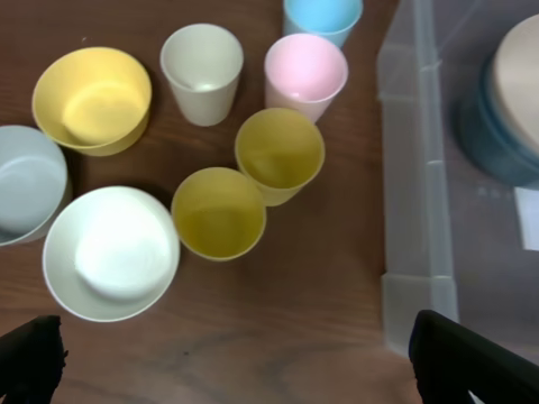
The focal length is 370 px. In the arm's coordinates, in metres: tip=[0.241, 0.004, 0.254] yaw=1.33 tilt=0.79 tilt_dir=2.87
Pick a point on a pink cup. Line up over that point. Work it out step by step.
Pink cup: pixel (305, 63)
Going straight down, the gripper lands at: (218, 328)
Offset right in the picture ≈ 0.081 m
Offset up in the picture ≈ 0.256 m
Picture right, in the arm's axes = (cos(yaw), sin(yaw)) = (cos(1.33), sin(1.33)) = (0.238, 0.971)
Picture up, in the arm's axes = (-sin(yaw), cos(yaw)) = (-0.971, 0.238)
Move = offset right × picture right + offset up × picture up = 0.081 × (0.238, 0.971) + 0.256 × (-0.971, 0.238) = (-0.229, 0.140) m
Target = tip + move = (0.241, 0.004) + (-0.229, 0.140) = (0.012, 0.144) m
Length of the move = √((-0.229)² + 0.140²) = 0.268 m
Lined up already (within 0.02 m)? 0.268 ≥ 0.02, so no
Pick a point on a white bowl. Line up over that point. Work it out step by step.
White bowl: pixel (110, 254)
Going straight down, the gripper lands at: (218, 328)
Offset right in the picture ≈ -0.110 m
Offset up in the picture ≈ 0.069 m
Picture right, in the arm's axes = (cos(yaw), sin(yaw)) = (cos(1.33), sin(1.33)) = (0.238, 0.971)
Picture up, in the arm's axes = (-sin(yaw), cos(yaw)) = (-0.971, 0.238)
Move = offset right × picture right + offset up × picture up = -0.110 × (0.238, 0.971) + 0.069 × (-0.971, 0.238) = (-0.093, -0.090) m
Target = tip + move = (0.241, 0.004) + (-0.093, -0.090) = (0.148, -0.086) m
Length of the move = √((-0.093)² + (-0.090)²) = 0.129 m
Lined up already (within 0.02 m)? 0.129 ≥ 0.02, so no
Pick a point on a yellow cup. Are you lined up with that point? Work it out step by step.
Yellow cup: pixel (93, 89)
Going straight down, the gripper lands at: (218, 328)
Offset right in the picture ≈ -0.151 m
Offset up in the picture ≈ 0.259 m
Picture right, in the arm's axes = (cos(yaw), sin(yaw)) = (cos(1.33), sin(1.33)) = (0.238, 0.971)
Picture up, in the arm's axes = (-sin(yaw), cos(yaw)) = (-0.971, 0.238)
Move = offset right × picture right + offset up × picture up = -0.151 × (0.238, 0.971) + 0.259 × (-0.971, 0.238) = (-0.287, -0.085) m
Target = tip + move = (0.241, 0.004) + (-0.287, -0.085) = (-0.046, -0.081) m
Length of the move = √((-0.287)² + (-0.085)²) = 0.299 m
Lined up (within 0.02 m)? 0.299 ≥ 0.02, so no
